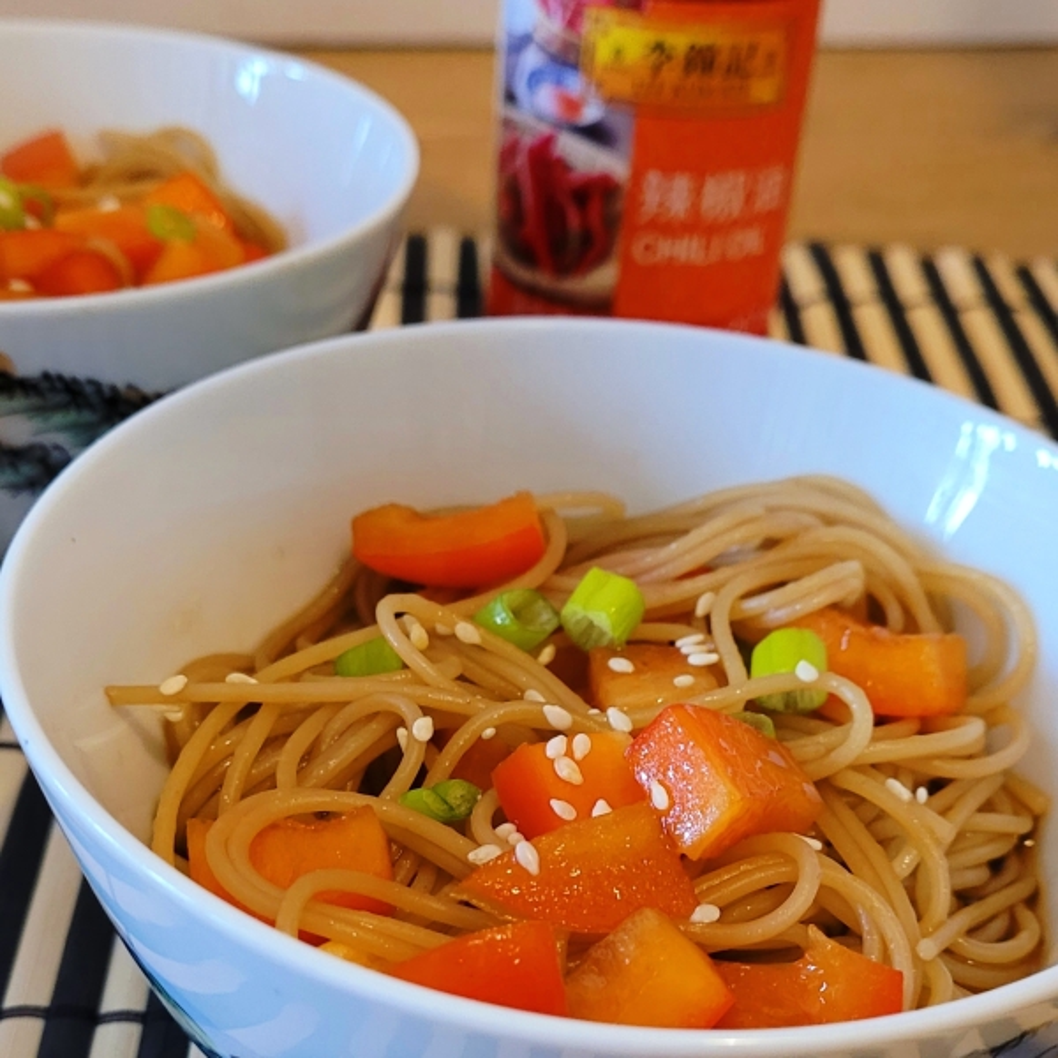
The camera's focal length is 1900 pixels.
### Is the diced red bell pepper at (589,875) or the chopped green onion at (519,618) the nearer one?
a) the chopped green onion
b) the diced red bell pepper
b

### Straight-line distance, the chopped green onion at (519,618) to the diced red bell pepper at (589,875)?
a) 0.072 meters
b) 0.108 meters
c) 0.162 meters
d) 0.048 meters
d

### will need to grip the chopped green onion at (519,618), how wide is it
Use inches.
0.3 inches

